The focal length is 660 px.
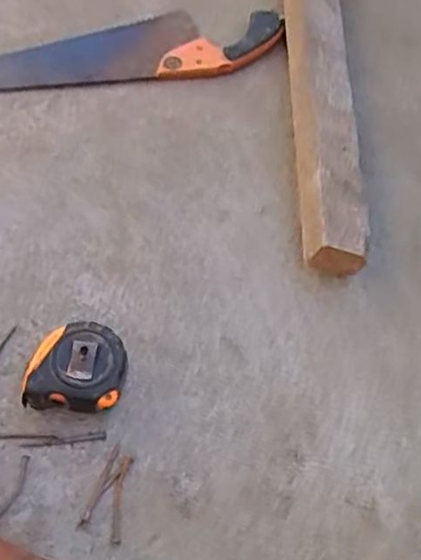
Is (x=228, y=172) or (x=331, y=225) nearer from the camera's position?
(x=331, y=225)

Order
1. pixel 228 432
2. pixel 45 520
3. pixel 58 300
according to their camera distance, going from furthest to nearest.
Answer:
pixel 58 300, pixel 228 432, pixel 45 520

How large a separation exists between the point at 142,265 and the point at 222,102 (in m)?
0.242

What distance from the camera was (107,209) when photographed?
709 millimetres

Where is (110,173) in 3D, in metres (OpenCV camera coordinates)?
(-0.111, -0.116, 0.737)

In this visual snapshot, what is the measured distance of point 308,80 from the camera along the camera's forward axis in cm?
75.1

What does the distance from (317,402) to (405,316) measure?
130mm

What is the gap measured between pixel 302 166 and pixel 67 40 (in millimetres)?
352

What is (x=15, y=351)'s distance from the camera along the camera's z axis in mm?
615

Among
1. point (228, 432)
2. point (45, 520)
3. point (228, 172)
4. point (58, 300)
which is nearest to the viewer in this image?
point (45, 520)

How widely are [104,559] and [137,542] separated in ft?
0.101

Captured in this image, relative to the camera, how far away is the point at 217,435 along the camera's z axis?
1.930 ft

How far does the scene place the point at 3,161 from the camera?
0.743 m

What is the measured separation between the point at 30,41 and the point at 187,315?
16.97 inches

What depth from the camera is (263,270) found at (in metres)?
0.679

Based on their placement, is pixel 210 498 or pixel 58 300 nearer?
pixel 210 498

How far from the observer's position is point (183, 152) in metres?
0.772

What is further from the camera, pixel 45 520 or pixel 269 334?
pixel 269 334

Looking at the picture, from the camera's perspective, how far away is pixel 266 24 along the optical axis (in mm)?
857

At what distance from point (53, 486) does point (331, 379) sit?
0.275 m

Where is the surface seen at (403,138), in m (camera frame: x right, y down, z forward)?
(0.213, -0.154, 0.780)

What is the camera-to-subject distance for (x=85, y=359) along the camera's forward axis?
1.868 feet

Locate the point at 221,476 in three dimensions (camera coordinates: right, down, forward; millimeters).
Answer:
(10, 174, 569)
